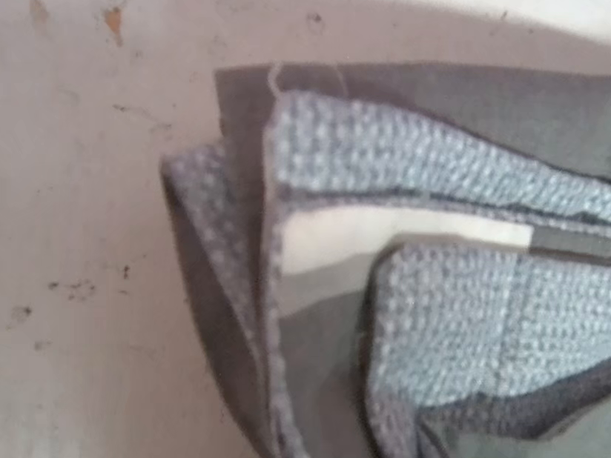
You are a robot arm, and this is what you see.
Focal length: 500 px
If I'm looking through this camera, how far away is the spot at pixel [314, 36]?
0.115 meters
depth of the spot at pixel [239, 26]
0.113 meters
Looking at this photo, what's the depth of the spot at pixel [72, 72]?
0.107 meters
